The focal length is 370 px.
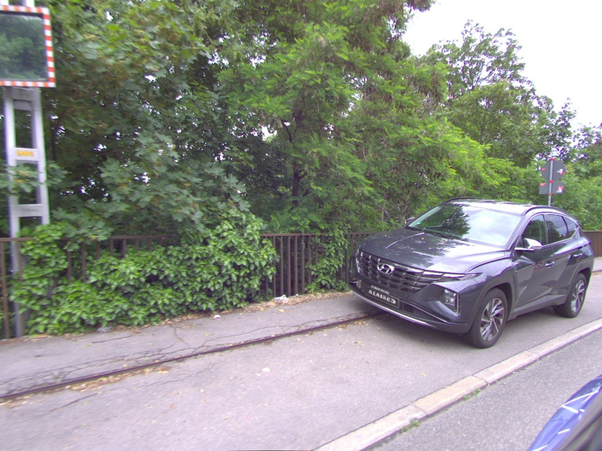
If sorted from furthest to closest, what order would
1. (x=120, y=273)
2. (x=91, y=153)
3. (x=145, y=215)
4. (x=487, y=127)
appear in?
(x=487, y=127) > (x=91, y=153) > (x=145, y=215) > (x=120, y=273)

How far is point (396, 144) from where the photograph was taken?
714 centimetres

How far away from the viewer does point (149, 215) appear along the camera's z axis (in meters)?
4.60

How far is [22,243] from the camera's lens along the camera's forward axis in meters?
3.53

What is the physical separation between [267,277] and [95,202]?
4.39 meters

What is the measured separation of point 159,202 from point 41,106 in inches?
84.7

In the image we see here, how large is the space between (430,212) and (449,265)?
2.00 meters

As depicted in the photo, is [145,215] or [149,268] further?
[145,215]

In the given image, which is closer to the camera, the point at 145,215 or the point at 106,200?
the point at 106,200

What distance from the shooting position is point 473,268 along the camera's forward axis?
13.8 ft

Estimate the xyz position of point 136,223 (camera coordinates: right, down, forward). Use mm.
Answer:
(-2067, -27, 4549)

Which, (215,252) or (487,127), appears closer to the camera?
(215,252)

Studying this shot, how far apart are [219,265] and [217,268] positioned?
0.42 ft

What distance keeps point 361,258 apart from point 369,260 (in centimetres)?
16

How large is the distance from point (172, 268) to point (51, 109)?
239 cm

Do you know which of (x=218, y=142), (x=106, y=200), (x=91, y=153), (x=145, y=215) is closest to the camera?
(x=106, y=200)

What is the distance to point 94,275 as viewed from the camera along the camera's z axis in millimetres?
3793

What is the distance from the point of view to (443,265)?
167 inches

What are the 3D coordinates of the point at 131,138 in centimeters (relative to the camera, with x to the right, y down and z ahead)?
(-267, -132, 567)

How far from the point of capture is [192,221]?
4633mm

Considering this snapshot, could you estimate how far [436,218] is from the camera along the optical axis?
265 inches

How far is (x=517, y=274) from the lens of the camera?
4.54 m

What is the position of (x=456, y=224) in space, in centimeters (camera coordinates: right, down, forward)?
(265, -1, 662)
